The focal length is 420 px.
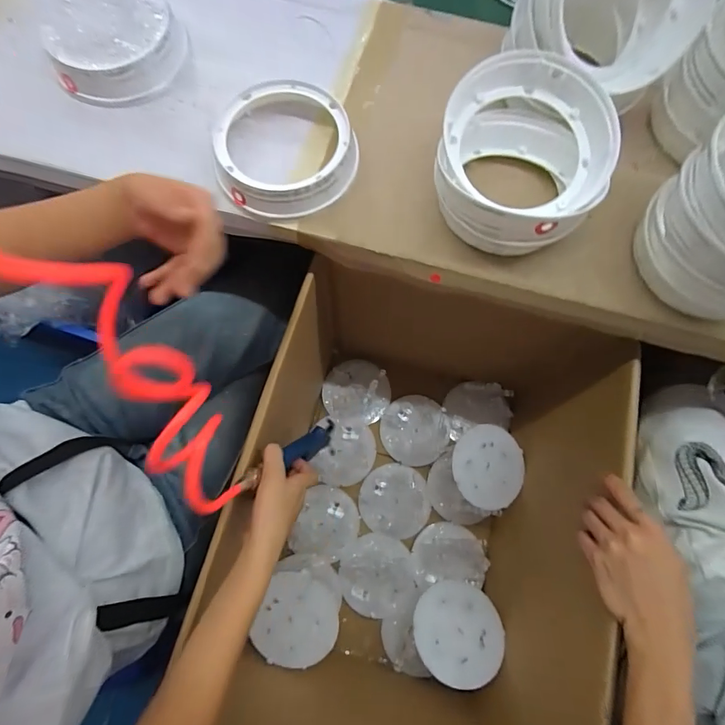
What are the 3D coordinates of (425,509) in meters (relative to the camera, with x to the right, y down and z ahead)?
(0.115, 0.267, 0.763)

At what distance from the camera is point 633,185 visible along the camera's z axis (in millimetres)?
457

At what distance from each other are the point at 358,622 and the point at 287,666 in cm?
16.3

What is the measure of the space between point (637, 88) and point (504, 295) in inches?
9.29

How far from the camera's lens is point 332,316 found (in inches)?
33.55

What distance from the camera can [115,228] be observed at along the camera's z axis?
380mm

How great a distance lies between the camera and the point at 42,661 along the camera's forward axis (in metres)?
0.302

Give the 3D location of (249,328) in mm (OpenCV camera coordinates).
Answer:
(-165, -50, 620)

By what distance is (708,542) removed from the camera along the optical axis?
1.577ft

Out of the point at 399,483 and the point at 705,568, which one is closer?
the point at 705,568

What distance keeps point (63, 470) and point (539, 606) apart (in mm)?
620

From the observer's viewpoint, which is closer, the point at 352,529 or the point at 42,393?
the point at 42,393

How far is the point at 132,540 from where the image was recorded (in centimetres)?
45.9

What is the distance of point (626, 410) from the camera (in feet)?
1.593

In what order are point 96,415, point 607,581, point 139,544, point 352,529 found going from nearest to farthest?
1. point 607,581
2. point 139,544
3. point 96,415
4. point 352,529

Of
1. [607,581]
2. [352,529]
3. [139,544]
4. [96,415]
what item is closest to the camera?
[607,581]

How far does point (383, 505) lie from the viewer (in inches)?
30.10

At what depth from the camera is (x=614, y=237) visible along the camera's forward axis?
0.447 m

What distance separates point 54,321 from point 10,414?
13.64 inches

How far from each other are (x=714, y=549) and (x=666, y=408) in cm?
17.4

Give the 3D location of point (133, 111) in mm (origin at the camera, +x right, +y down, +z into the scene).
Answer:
(-272, -298, 501)

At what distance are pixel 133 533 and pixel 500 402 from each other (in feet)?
1.954

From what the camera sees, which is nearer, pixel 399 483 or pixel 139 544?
pixel 139 544
